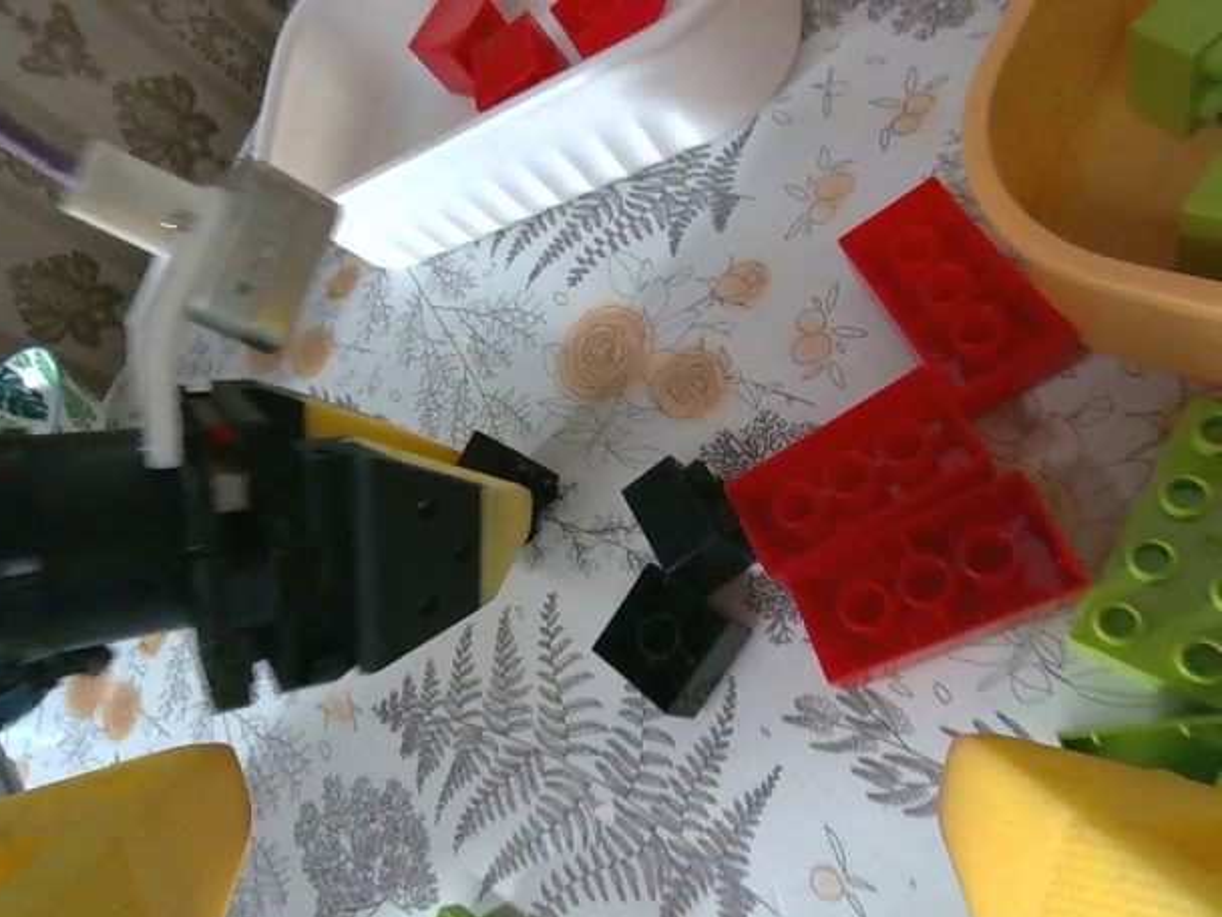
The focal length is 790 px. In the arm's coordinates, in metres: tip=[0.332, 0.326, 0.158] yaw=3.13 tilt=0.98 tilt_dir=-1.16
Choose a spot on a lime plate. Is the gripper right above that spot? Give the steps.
Lime plate: at (1162, 584)
Where the gripper would land: (871, 805)
Offset right in the image ≈ 0.075 m
Offset up in the image ≈ 0.042 m
Image right, in the arm's axes = (cos(yaw), sin(yaw)) = (cos(3.13), sin(3.13)) = (-1.000, 0.012)
Image up, in the arm's axes = (-sin(yaw), cos(yaw)) = (-0.012, -1.000)
Move = offset right × image right + offset up × image up = 0.075 × (-1.000, 0.012) + 0.042 × (-0.012, -1.000) = (-0.076, -0.041) m
Target = tip + move = (0.332, 0.326) + (-0.076, -0.041) = (0.256, 0.285) m
Distance to move = √((-0.076)² + (-0.041)²) = 0.086 m
Lined up (within 0.02 m)? 0.086 ≥ 0.02, so no
